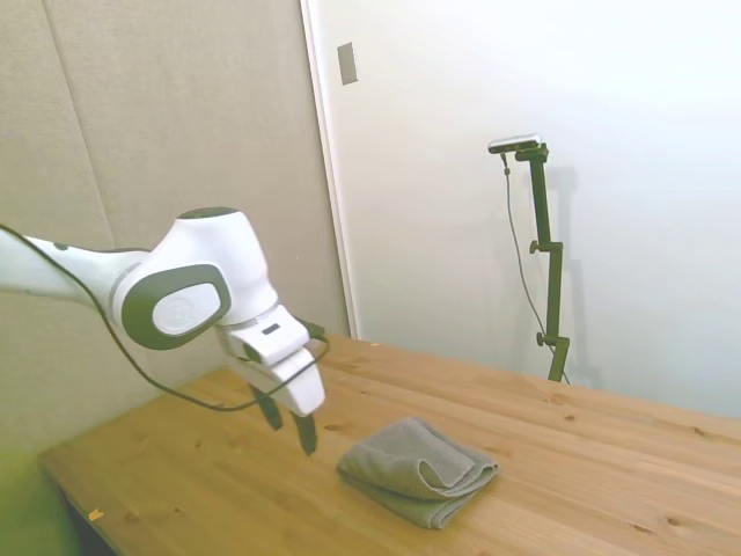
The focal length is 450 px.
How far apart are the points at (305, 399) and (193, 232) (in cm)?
22.0
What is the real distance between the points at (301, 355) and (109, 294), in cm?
21.5
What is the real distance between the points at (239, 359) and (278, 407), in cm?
9.4
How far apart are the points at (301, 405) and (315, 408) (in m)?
0.019
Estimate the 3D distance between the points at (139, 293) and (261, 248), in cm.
13.8
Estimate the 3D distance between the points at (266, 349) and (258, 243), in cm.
12.0
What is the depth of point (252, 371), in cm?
60.6
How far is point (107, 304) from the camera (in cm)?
49.3
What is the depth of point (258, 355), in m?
0.508
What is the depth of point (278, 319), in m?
0.542
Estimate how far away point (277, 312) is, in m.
0.543
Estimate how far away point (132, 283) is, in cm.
44.6
